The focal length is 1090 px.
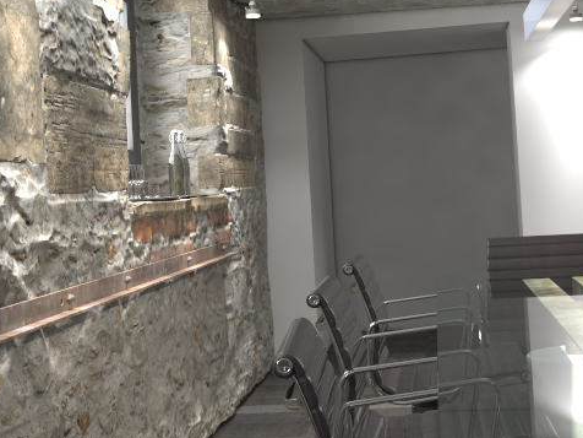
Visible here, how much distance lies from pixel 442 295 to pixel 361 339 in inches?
24.6

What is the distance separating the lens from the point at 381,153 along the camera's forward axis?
805 cm

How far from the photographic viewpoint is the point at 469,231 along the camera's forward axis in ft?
26.2

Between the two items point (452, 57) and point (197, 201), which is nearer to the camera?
point (197, 201)

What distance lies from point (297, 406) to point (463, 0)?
4998mm

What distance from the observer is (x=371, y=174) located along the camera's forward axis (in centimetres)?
807

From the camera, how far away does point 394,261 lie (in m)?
8.07

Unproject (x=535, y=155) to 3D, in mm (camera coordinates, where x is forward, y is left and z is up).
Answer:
(6567, -1493, 388)

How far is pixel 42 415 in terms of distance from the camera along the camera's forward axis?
293 cm

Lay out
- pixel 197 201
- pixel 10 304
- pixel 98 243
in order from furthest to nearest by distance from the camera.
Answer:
pixel 197 201 > pixel 98 243 > pixel 10 304

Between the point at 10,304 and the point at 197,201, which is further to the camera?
the point at 197,201

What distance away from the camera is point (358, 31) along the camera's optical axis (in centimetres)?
668

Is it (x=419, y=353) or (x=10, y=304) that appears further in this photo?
(x=419, y=353)

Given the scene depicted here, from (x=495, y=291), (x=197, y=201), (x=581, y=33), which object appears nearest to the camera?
(x=495, y=291)

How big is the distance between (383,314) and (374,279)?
0.59 ft

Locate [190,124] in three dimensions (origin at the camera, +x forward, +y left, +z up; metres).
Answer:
(5.47, 0.51, 0.48)

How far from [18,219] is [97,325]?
2.23ft

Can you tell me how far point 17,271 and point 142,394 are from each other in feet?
3.95

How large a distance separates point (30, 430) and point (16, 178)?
2.08 ft

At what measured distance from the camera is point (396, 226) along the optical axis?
806 cm

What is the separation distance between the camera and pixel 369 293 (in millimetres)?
3565

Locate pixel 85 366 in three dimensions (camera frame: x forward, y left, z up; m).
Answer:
(3.28, 0.61, -0.43)

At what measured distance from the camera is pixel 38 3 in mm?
3003
